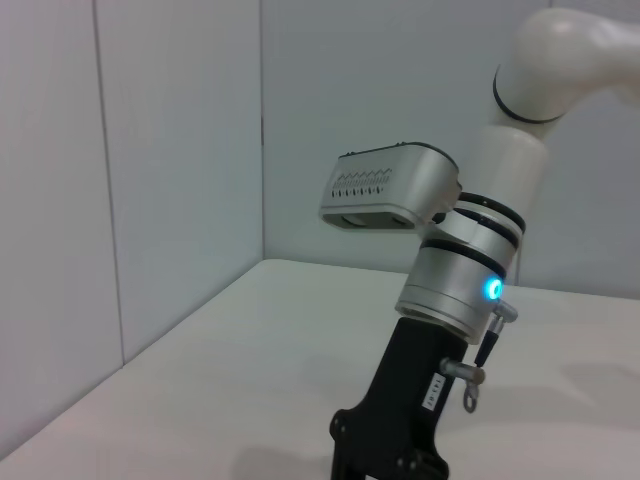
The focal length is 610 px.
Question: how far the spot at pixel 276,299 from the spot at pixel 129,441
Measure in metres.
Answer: Around 0.339 m

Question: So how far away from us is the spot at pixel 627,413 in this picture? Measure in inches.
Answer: Around 23.0 in

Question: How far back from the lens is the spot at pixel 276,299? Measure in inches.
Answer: Around 32.7 in

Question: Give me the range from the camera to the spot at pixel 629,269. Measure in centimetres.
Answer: Around 85.5 cm

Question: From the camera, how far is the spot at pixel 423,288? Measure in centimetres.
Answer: Around 39.1 cm

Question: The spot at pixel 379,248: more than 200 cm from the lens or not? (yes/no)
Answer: No

